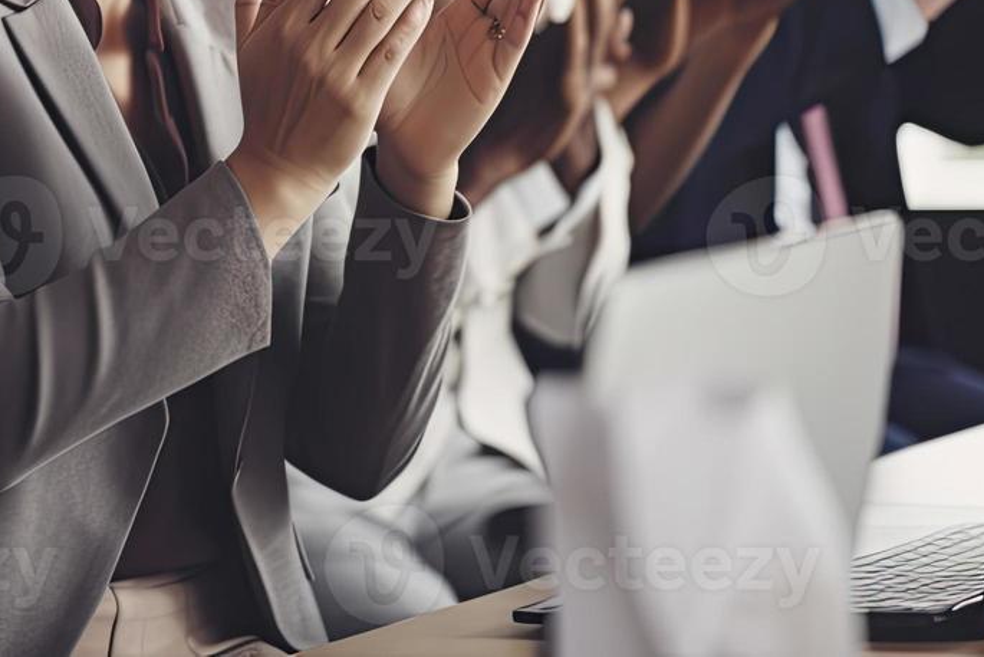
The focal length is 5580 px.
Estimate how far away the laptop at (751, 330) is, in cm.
235.2
